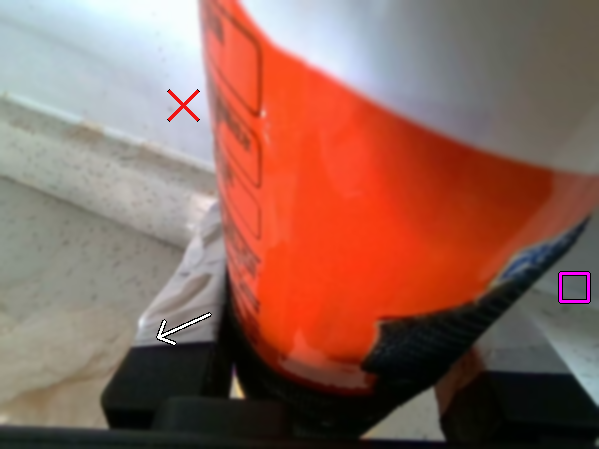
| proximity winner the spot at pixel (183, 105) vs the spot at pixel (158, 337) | The spot at pixel (158, 337) |
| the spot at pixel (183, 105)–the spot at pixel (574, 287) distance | 145mm |
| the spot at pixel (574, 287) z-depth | 131mm |
